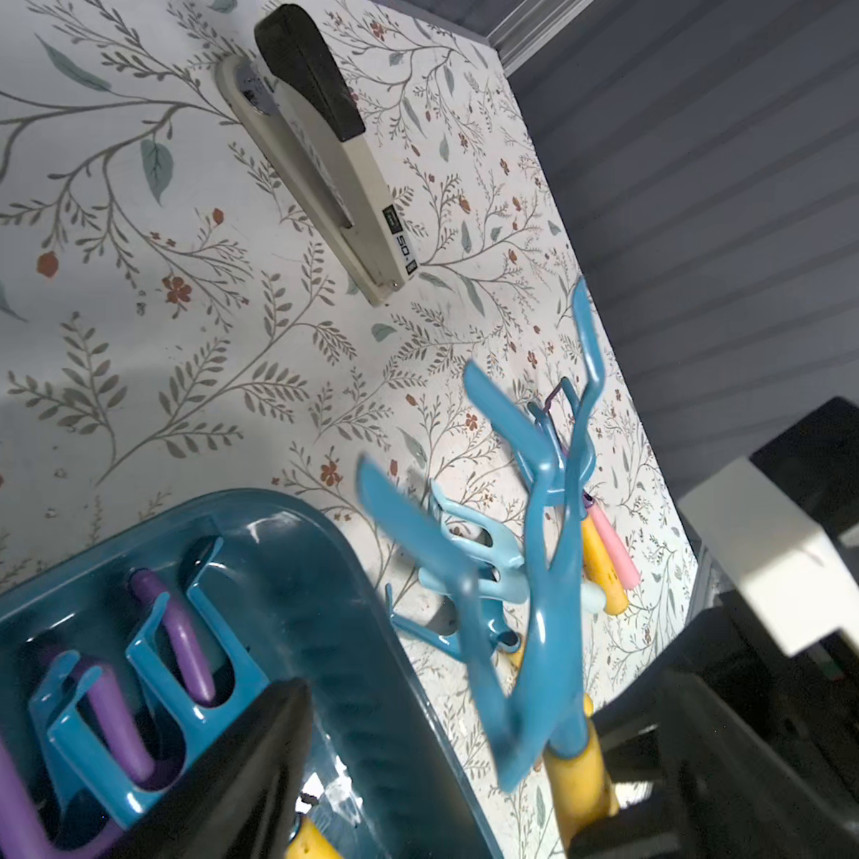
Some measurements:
### How wide is the stapler, for grasping purposes?
About 58 millimetres across.

### At what distance from the camera does the stapler appear?
Approximately 281 millimetres.

